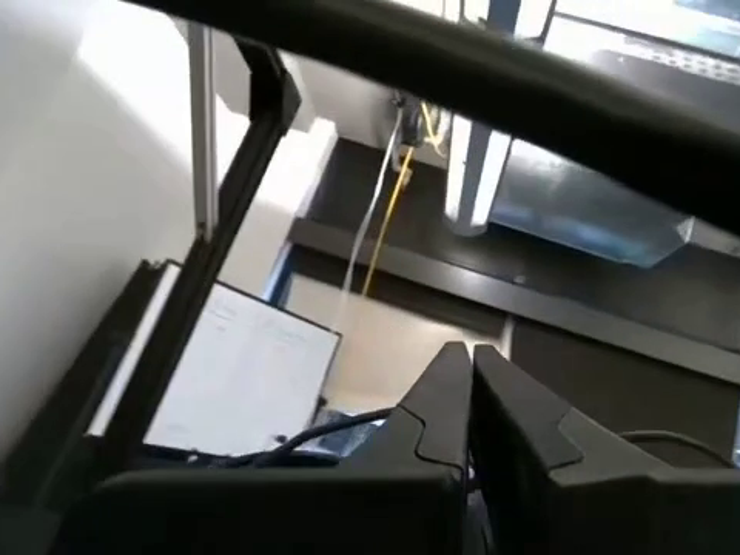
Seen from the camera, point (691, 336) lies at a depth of 3.2 m.
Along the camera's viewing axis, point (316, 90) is 3.8 m out.
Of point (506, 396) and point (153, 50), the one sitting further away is point (153, 50).
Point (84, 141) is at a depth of 2.8 m.
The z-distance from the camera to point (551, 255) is 3.5 m.
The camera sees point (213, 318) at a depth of 2.8 m.
